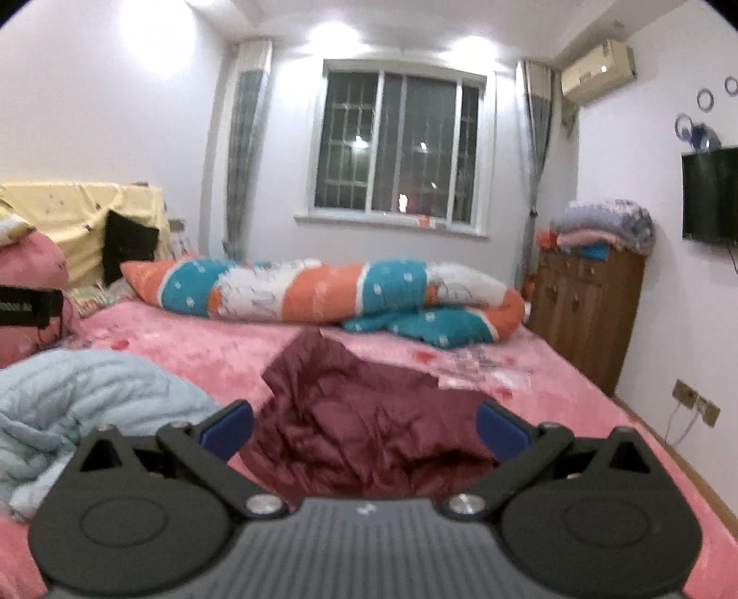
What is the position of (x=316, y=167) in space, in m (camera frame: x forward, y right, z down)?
(2.271, -0.379, -1.115)

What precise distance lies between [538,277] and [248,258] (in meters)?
2.01

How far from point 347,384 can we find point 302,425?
88mm

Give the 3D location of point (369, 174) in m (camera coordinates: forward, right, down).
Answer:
(2.308, 0.002, -1.065)

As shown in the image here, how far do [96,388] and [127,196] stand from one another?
1380mm

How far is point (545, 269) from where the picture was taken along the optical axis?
6.370 ft

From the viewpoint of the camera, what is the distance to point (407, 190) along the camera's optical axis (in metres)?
2.32

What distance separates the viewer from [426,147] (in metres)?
2.22

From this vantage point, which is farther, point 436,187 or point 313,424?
point 436,187

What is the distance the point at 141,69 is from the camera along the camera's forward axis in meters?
1.22

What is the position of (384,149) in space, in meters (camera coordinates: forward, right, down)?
(2.251, 0.115, -1.247)

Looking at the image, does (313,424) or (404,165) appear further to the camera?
(404,165)

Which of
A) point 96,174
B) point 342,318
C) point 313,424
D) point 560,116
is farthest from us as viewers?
point 560,116

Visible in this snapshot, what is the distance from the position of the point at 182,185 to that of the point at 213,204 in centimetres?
29.8

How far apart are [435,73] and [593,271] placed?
1790mm

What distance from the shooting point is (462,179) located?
224.9cm

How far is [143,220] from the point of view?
140.8 cm

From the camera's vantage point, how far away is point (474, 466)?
1.263 feet

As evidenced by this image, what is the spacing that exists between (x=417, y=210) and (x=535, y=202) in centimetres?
84.6

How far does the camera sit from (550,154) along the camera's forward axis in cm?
194.7

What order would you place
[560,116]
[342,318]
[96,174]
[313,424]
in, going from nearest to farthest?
[313,424], [342,318], [96,174], [560,116]

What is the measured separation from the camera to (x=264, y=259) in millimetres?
2366

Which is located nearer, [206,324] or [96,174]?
[206,324]
